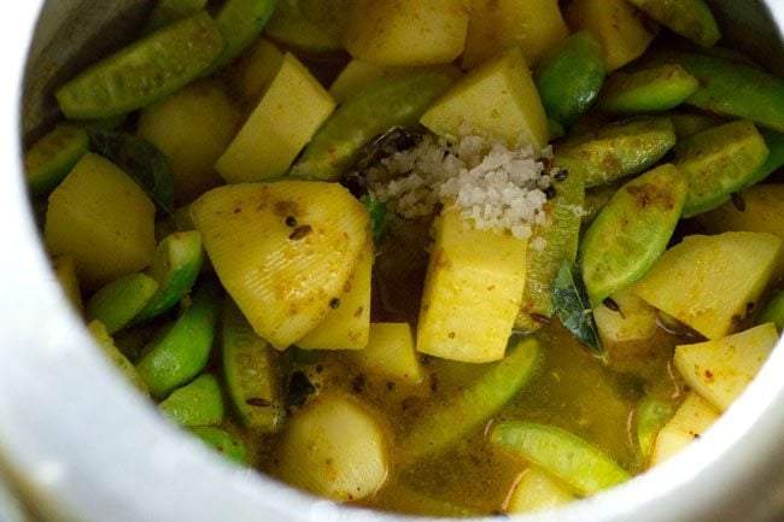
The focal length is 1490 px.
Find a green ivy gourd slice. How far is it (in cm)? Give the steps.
Position in the image: (553, 242)
Opposite edges: (527, 329), (577, 160)
Size in the image = sqrt((577 - 527)**2 + (329 - 160)**2) = 176 px
Physical size ~ 3.8 cm
Depth = focal length * physical size / size in the image = 1490 * 3.8 / 176 = 32.2 cm
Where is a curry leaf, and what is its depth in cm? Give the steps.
Position in the image: (575, 308)
Opposite edges: (561, 264), (602, 359)
Size in the image = sqrt((602 - 561)**2 + (359 - 264)**2) = 103 px
Physical size ~ 2.3 cm
Depth = focal length * physical size / size in the image = 1490 * 2.3 / 103 = 33.3 cm
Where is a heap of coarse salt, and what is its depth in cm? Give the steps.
Position in the image: (467, 182)
Opposite edges: (368, 172), (546, 189)
Size in the image = sqrt((546 - 368)**2 + (189 - 172)**2) = 179 px
Physical size ~ 3.9 cm
Depth = focal length * physical size / size in the image = 1490 * 3.9 / 179 = 32.5 cm
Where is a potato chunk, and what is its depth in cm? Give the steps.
Position in the image: (282, 250)
Opposite edges: (208, 192), (339, 294)
Size in the image = sqrt((339 - 208)**2 + (294 - 192)**2) = 166 px
Physical size ~ 3.5 cm
Depth = focal length * physical size / size in the image = 1490 * 3.5 / 166 = 31.4 cm
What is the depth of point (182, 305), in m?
0.314
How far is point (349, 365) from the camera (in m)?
0.327
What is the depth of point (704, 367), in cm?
31.8
